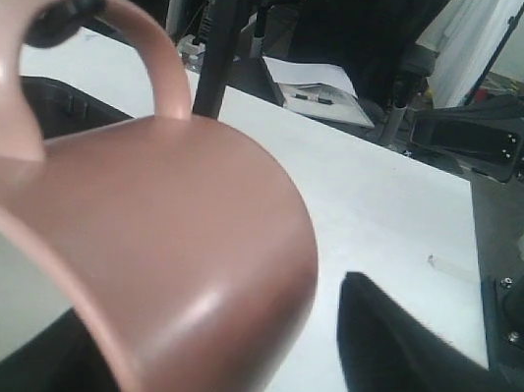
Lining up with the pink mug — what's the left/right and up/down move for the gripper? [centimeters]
left 1 centimeter, up 3 centimeters
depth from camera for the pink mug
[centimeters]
8 centimeters
